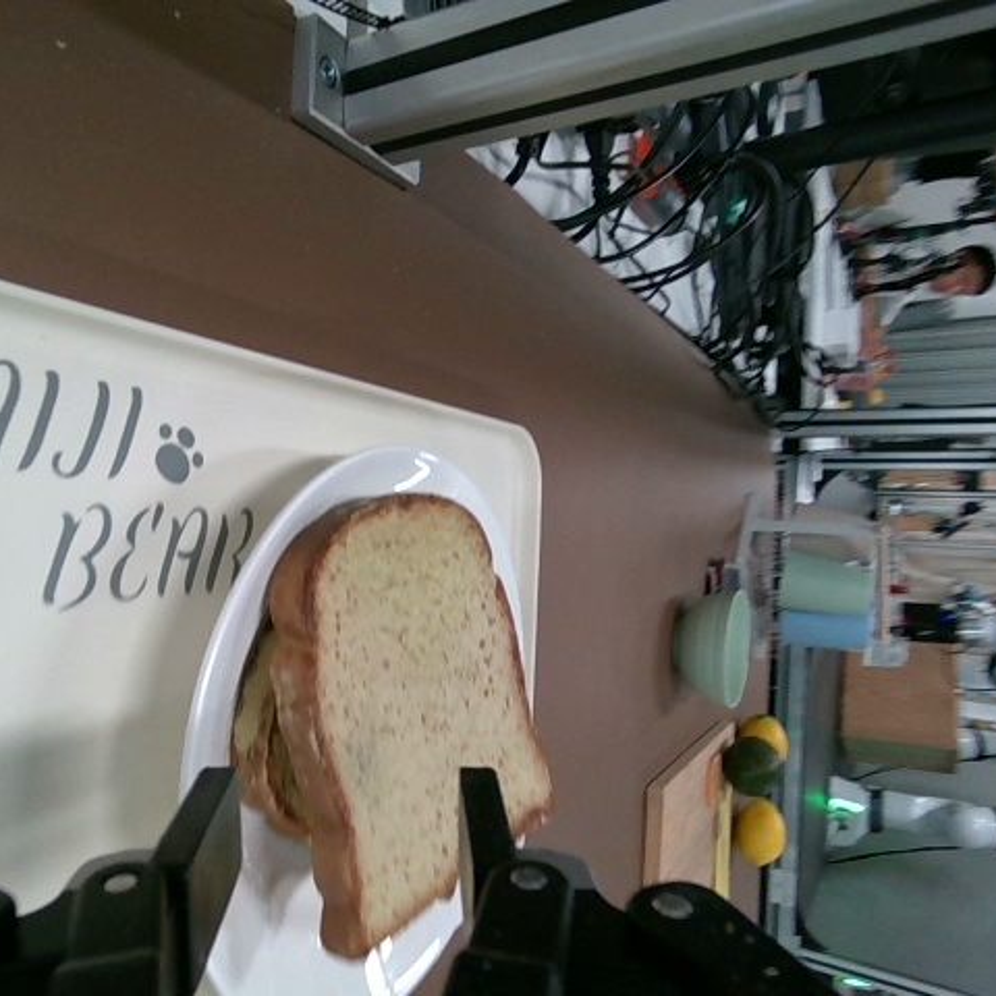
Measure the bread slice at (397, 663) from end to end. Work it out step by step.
Actual size: about 13.9 cm
Endpoints: (367, 502), (442, 898)
Size in pixels = sqrt((442 - 367)^2 + (898 - 502)^2) = 403 px
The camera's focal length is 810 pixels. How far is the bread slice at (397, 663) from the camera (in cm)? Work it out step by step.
Depth = focal length * actual size / size in pixels = 810 * 13.9 / 403 = 27.9 cm
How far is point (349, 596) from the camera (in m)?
0.26
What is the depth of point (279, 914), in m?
0.31
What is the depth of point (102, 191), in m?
0.24
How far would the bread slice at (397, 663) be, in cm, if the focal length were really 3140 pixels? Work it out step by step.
Depth = focal length * actual size / size in pixels = 3140 * 13.9 / 403 = 108.3 cm
